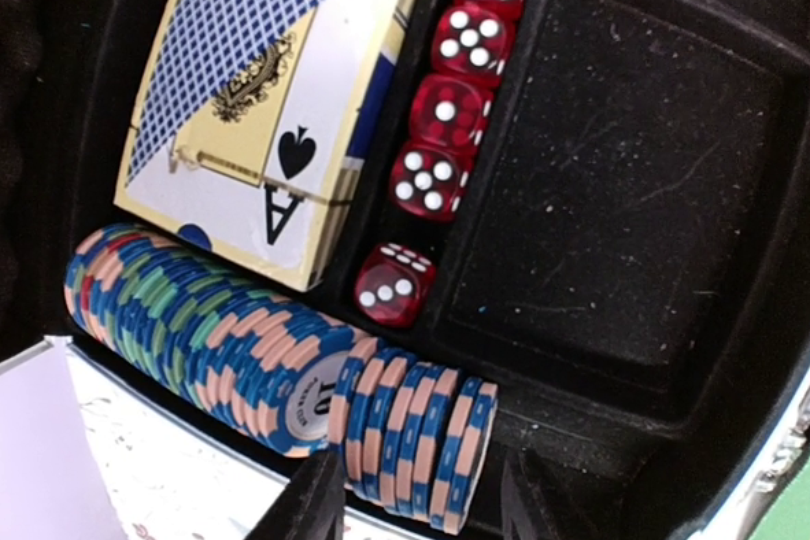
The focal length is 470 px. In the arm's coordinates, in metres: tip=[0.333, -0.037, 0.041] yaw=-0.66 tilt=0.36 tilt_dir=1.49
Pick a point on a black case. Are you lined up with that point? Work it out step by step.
Black case: at (644, 256)
Where the gripper would land: (425, 469)
Offset right in the image ≈ 0.050 m
Offset up in the image ≈ 0.044 m
Image right, in the arm's axes = (cos(yaw), sin(yaw)) = (cos(-0.66), sin(-0.66)) = (0.790, -0.613)
Image up, in the arm's axes = (-sin(yaw), cos(yaw)) = (0.613, 0.790)
Move = offset right · image right + offset up · image up = 0.050 · (0.790, -0.613) + 0.044 · (0.613, 0.790) = (0.066, 0.004) m
Target = tip + move = (0.333, -0.037) + (0.066, 0.004) = (0.399, -0.033) m
Distance to move = √(0.066² + 0.004²) = 0.066 m
Lined up (within 0.02 m)? 0.066 ≥ 0.02, so no
